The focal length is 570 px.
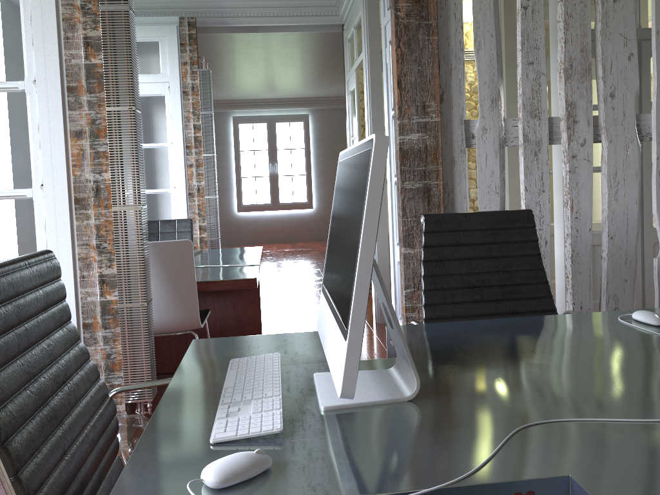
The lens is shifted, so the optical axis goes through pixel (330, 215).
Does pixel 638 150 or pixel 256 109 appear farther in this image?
pixel 256 109

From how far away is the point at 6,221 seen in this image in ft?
7.59

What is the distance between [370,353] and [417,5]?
2.36m

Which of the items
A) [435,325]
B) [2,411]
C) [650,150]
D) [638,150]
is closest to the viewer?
[2,411]

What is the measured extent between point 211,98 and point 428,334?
433 cm

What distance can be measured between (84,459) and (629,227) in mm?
2288

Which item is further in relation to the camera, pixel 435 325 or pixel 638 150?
pixel 638 150

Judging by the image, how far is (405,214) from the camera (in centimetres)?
234

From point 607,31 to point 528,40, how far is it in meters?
0.35

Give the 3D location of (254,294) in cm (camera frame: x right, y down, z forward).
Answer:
(-47, 49, 354)

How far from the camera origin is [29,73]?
228cm

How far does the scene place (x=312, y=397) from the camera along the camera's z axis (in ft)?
3.62

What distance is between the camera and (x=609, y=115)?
8.05ft

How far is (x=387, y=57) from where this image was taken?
379cm

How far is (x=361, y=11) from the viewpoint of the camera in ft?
15.2

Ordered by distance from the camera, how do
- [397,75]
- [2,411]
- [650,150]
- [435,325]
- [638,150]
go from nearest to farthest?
[2,411] → [435,325] → [397,75] → [638,150] → [650,150]

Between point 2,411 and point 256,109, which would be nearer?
point 2,411

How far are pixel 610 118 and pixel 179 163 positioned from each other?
12.9 feet

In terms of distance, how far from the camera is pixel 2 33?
89.8 inches

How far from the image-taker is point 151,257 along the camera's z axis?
8.82 feet

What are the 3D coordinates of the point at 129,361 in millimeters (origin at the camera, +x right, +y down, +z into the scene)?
(-819, 598, 2334)

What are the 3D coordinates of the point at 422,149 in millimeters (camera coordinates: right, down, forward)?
(379, -272, 2337)

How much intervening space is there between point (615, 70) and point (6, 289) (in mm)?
2419
